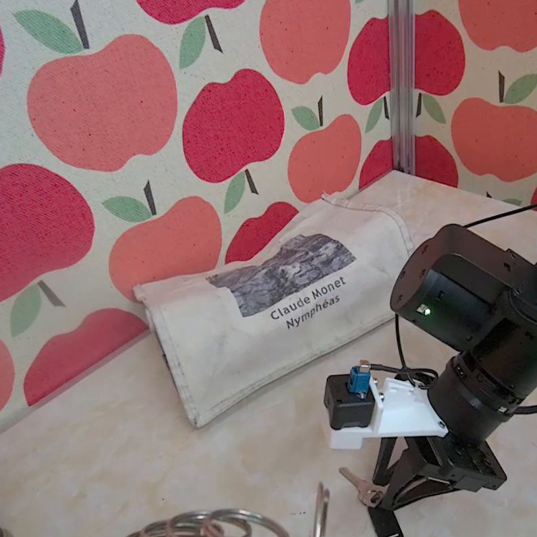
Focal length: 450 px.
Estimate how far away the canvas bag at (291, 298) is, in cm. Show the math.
True span ≈ 35.3 cm
Edges: (166, 357), (411, 242)
Span in the image = √((411 − 166)² + (357 − 242)²) = 271 px
Depth = focal length × true span ÷ span in the image = 450 × 35.3 ÷ 271 = 58.6 cm
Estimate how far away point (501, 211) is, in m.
0.758
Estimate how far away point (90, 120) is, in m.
0.557
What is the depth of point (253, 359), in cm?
53.8
